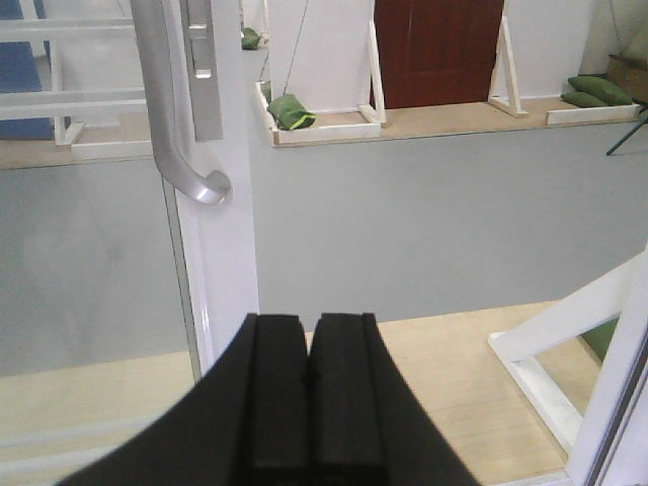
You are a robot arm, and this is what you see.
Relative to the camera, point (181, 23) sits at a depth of 0.4 m.
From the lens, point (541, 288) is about 1.6 m away.
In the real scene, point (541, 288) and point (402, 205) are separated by 0.7 m, point to point.
